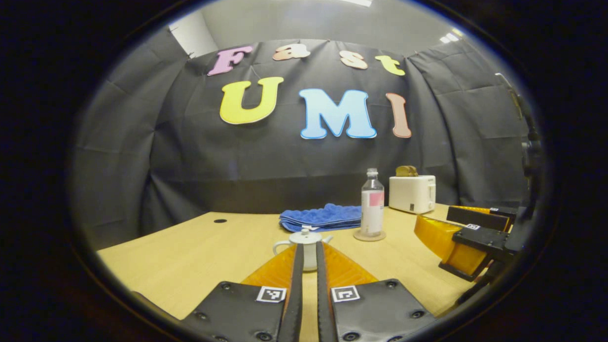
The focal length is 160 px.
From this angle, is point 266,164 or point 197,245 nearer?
point 197,245

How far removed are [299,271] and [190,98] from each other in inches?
42.81

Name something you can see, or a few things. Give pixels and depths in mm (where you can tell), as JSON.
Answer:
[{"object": "bottle", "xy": [372, 204], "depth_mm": 369}, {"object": "small white teapot", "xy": [308, 246]}, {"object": "wooden table", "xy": [199, 256], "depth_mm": 255}]

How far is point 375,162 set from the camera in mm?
732

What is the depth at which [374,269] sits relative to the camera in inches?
8.51

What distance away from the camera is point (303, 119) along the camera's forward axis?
738 millimetres

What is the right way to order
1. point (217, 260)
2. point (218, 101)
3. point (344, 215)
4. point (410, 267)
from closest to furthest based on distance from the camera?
point (410, 267) → point (217, 260) → point (344, 215) → point (218, 101)

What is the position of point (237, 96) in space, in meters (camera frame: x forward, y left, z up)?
(0.720, 0.361, 0.460)

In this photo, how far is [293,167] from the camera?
71.8 centimetres

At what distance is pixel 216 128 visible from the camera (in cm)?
69.3

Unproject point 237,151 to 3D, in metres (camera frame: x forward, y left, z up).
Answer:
(0.704, 0.316, 0.110)

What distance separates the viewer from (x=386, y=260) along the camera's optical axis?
0.780 feet

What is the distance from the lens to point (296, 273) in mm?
82

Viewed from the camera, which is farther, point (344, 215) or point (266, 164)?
point (266, 164)

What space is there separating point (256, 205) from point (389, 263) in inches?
25.01

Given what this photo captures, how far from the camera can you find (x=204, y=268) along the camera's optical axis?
20.9 cm

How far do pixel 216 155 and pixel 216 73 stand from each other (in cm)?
65.5

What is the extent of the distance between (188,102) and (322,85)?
2.632 ft
